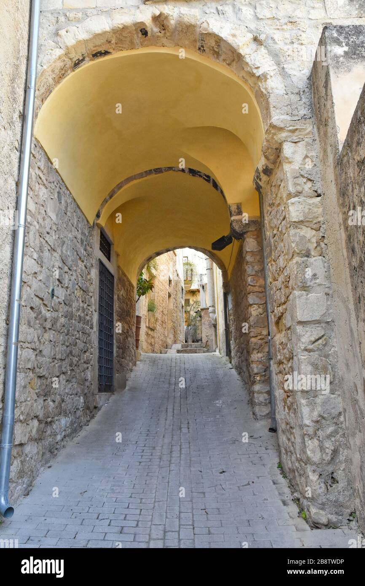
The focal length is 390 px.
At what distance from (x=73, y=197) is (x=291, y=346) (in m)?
3.10

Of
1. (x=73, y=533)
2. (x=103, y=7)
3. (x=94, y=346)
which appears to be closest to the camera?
(x=73, y=533)

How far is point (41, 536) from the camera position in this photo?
255cm

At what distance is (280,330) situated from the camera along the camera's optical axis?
352 centimetres

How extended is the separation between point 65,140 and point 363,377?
3587mm

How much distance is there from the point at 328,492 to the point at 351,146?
2236mm

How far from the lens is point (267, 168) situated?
3.52m

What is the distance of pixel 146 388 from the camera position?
7.16 meters

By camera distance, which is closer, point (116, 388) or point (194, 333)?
point (116, 388)

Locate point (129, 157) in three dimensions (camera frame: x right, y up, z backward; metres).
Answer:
(-0.74, 1.89, -5.47)

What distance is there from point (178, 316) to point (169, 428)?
17.8 metres

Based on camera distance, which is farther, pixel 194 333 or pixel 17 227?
pixel 194 333

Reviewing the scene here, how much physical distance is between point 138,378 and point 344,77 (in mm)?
6407

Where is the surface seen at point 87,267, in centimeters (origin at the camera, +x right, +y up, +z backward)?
(-130, 34, -537)

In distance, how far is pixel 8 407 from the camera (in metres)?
2.76

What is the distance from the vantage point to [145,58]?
3859 mm

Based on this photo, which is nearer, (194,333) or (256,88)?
(256,88)

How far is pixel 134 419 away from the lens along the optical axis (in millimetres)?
5309

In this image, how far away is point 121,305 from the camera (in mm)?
7883

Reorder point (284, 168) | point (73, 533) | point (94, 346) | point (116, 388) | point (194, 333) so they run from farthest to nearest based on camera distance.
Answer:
point (194, 333) > point (116, 388) > point (94, 346) > point (284, 168) > point (73, 533)

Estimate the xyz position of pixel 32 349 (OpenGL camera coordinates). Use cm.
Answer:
(-126, -47, -329)

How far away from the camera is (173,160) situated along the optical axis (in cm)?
578

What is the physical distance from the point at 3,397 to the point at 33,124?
7.28 feet
